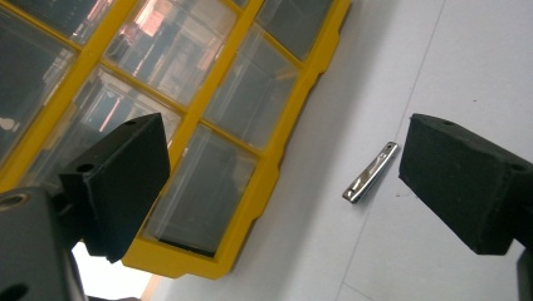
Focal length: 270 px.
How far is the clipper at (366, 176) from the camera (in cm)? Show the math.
Real size ≈ 5.6 cm
Endpoints: (348, 199), (395, 143)
Size in pixels = sqrt((395 - 348)^2 + (199 - 143)^2) = 73 px
Distance = focal length * real size / size in pixels = 270 * 5.6 / 73 = 20.7 cm
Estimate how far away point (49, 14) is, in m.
0.203
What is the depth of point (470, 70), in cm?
19.5
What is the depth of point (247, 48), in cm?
28.1
